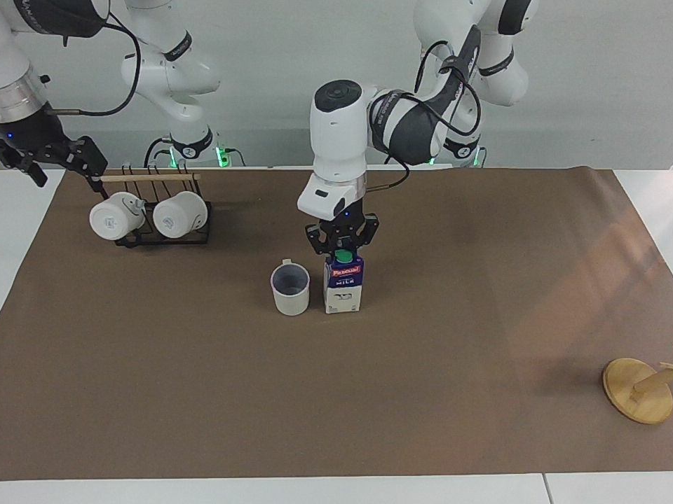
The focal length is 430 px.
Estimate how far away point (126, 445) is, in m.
0.81
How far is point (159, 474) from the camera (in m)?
0.78
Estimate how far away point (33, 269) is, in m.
1.02
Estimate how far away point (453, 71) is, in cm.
65.8
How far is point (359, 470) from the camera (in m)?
0.79
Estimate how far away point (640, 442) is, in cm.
83.0
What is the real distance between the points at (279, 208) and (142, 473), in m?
0.68
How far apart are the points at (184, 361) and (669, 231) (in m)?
1.26
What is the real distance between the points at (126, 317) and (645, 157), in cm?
240.1
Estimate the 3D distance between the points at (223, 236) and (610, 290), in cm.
95.4
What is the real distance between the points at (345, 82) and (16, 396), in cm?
86.8
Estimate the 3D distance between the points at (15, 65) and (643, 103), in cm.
223.3
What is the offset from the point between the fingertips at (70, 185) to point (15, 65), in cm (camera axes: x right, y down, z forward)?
5.5, -10.9, -19.9
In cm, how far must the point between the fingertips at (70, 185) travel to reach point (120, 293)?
36.3
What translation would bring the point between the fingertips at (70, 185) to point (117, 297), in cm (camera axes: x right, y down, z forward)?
-6.5, 21.5, 28.8
